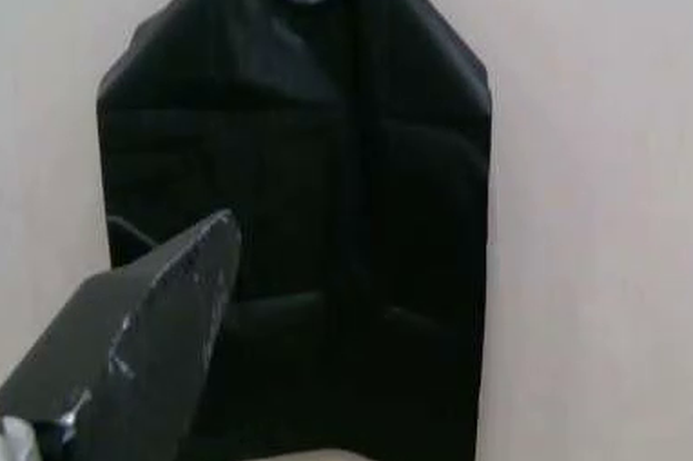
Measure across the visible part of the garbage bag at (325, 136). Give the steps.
True size ≈ 28.6 cm
Edges: (101, 129), (489, 142)
Size in pixels = √((489 − 101)² + (142 − 129)²) = 388 px
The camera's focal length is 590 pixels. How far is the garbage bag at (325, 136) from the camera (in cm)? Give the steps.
Distance from the camera = focal length × true size / size in pixels = 590 × 28.6 / 388 = 43.5 cm
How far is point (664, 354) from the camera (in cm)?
48.8
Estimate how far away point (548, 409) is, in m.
0.51
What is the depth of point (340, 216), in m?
0.48
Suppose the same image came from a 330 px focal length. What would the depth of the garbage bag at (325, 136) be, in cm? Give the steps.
Distance from the camera = focal length × true size / size in pixels = 330 × 28.6 / 388 = 24.3 cm
